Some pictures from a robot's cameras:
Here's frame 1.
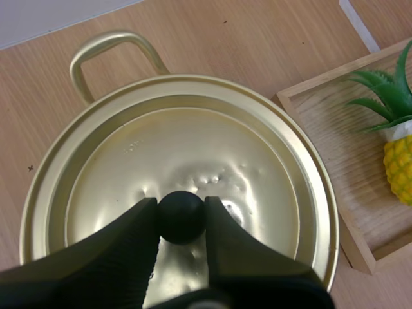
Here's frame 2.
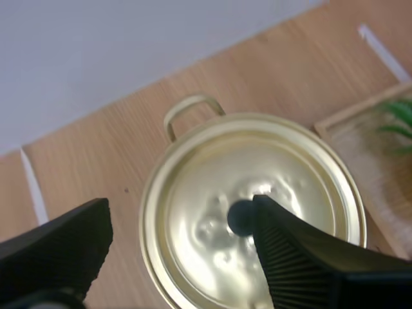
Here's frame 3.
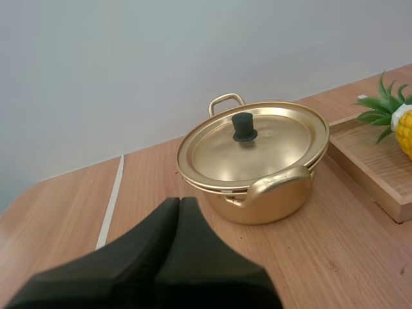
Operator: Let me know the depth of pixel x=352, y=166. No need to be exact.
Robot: 0.28 m
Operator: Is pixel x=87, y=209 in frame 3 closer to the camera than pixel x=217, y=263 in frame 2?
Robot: no
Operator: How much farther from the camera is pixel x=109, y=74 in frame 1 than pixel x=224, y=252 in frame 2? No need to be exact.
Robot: 0.04 m
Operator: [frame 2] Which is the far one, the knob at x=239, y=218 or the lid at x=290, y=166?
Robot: the lid
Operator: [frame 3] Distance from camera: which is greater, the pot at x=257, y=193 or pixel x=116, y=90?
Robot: pixel x=116, y=90
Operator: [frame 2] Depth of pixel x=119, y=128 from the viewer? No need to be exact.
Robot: 0.31 m
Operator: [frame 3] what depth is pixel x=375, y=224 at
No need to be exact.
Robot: 0.24 m
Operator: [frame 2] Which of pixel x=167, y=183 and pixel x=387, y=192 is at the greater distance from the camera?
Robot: pixel x=387, y=192
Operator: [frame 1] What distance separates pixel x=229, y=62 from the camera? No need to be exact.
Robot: 0.24 m
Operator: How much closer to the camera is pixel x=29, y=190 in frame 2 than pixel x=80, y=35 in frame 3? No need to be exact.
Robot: 0.08 m
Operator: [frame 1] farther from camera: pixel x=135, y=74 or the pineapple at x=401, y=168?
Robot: pixel x=135, y=74
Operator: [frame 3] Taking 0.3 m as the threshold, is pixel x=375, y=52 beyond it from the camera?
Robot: yes
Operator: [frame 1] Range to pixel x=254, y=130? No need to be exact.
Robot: 0.15 m
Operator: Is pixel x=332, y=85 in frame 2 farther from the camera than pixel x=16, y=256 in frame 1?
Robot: yes
